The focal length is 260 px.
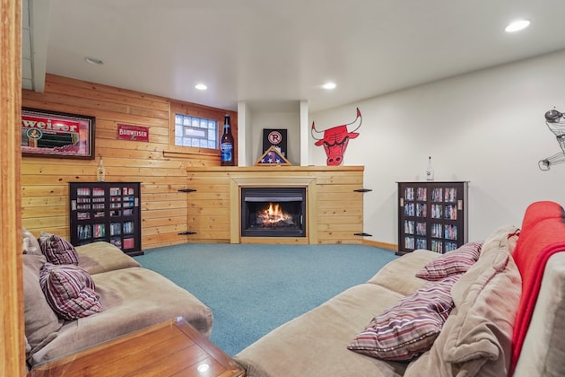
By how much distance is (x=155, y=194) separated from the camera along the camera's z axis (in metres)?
4.35

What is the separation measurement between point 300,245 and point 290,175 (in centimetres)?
118

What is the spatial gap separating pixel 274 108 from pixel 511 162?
359 centimetres

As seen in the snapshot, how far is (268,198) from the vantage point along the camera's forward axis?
14.9 feet

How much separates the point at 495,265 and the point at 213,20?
8.58 ft

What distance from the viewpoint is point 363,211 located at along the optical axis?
4444 mm

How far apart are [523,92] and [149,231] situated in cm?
538

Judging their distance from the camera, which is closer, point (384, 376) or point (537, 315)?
point (537, 315)

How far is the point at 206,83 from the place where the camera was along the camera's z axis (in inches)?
150

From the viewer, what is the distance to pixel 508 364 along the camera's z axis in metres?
0.60

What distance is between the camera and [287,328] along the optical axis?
1.13 m

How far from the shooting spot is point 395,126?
415 centimetres

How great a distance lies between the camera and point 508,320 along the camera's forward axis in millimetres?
655

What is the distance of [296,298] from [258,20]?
8.12 ft

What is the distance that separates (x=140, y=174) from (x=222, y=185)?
1.29 metres

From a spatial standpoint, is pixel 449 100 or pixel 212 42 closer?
pixel 212 42

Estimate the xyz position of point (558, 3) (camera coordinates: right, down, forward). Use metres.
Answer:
(2.19, -1.47, 2.09)

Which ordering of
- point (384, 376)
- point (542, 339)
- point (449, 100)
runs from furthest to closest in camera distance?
point (449, 100)
point (384, 376)
point (542, 339)

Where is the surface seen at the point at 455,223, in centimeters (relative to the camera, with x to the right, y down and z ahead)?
(218, 45, 333)

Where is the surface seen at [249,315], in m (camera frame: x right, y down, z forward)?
(-0.25, 0.97, 2.02)

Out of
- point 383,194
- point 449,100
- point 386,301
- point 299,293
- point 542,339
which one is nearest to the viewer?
point 542,339

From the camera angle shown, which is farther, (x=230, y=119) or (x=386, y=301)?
(x=230, y=119)

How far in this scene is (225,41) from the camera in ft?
8.80
